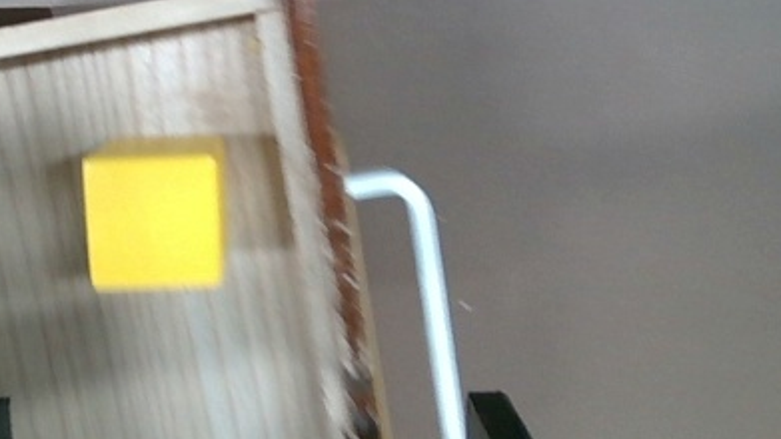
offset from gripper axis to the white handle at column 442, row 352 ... 10 cm right; 11 cm down
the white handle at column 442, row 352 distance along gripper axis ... 28 cm
